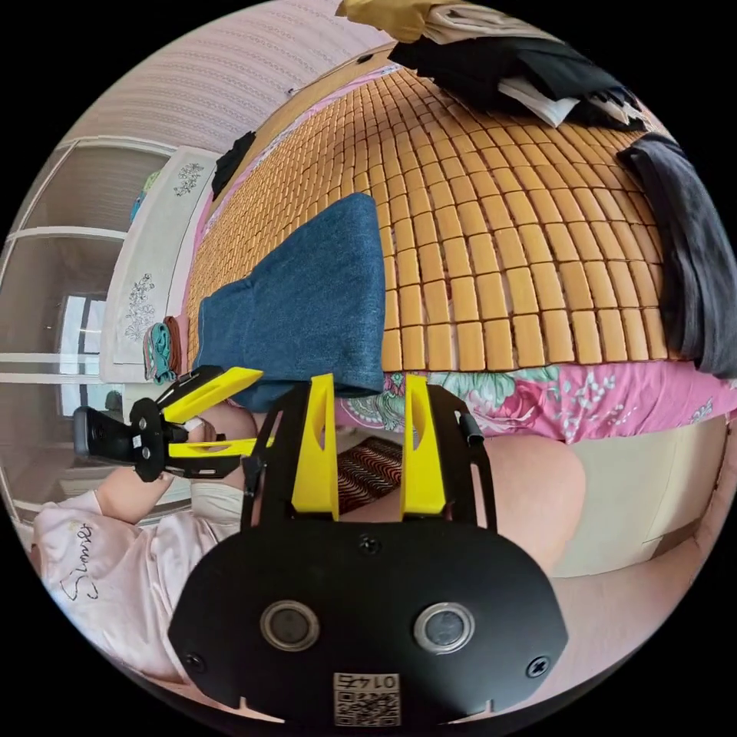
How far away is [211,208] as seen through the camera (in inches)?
36.16

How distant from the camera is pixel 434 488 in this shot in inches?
2.47

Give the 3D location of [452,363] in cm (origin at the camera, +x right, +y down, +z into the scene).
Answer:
(6.7, -0.9, 16.6)

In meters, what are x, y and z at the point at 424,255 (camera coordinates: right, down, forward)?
(0.050, -0.110, 0.177)

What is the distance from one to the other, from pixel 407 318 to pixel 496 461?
139mm

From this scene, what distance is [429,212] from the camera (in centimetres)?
17.3

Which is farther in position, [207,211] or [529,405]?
[207,211]

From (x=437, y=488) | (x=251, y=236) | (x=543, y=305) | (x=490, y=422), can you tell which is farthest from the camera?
(x=251, y=236)

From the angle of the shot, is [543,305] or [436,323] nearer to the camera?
[543,305]

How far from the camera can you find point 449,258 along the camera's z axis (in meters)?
0.164

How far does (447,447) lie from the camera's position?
76mm

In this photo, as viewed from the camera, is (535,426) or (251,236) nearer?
(535,426)

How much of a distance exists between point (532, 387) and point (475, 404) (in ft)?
0.156

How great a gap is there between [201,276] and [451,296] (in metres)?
1.046

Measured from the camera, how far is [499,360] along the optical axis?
0.470 feet

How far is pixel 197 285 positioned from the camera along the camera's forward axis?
0.752 m

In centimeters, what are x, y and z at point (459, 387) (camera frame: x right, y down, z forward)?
(7.2, 1.0, 16.5)

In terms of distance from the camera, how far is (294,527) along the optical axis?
4.7 cm

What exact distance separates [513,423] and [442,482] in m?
0.128

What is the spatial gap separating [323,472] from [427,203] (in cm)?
24.3

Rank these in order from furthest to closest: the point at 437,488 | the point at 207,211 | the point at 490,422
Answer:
the point at 207,211, the point at 490,422, the point at 437,488

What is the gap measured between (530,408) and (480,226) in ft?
0.515

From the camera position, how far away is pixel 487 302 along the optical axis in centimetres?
14.8
